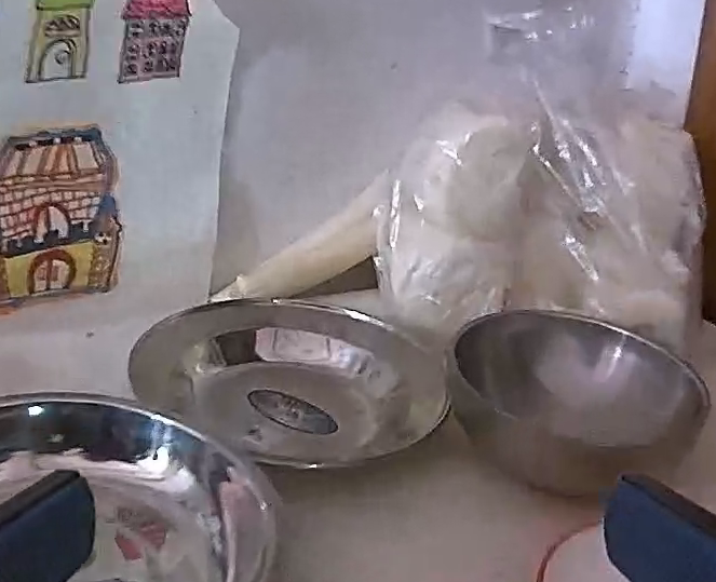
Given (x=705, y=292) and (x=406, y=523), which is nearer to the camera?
(x=406, y=523)

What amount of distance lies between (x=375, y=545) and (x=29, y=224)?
254 millimetres

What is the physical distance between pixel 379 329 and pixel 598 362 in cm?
12.5

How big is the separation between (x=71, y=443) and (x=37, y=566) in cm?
24.0

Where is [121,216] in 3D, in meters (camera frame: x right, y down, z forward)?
(-0.135, -0.042, 0.441)

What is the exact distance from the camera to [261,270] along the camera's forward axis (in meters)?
0.48

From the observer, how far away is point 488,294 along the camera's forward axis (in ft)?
1.50

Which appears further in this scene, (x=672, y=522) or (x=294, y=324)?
(x=294, y=324)

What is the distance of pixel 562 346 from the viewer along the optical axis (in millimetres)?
405

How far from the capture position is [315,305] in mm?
459

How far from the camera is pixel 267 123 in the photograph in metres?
0.47

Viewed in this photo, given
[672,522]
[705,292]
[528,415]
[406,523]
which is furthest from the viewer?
[705,292]

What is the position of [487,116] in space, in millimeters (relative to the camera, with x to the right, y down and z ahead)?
(70, -95, 423)

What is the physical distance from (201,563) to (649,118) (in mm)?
374

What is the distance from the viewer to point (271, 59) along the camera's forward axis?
0.45 metres

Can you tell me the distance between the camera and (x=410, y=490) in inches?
13.88

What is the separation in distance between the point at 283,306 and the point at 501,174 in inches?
5.62

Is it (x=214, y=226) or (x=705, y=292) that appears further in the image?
(x=705, y=292)

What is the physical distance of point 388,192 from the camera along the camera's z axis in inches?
18.47

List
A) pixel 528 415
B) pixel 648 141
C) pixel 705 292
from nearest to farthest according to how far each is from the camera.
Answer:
pixel 528 415, pixel 648 141, pixel 705 292

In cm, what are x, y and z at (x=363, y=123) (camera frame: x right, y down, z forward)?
(0.4, -10.7, 50.3)

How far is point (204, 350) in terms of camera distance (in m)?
0.43

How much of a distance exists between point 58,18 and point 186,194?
129mm
